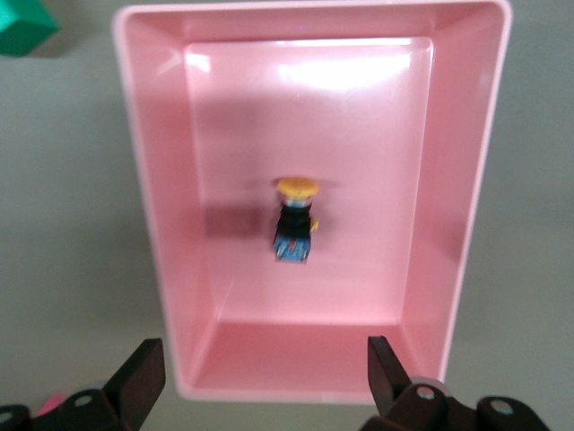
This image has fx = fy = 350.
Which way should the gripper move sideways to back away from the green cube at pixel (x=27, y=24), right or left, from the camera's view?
Right.
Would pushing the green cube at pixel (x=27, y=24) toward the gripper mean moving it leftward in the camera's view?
No.
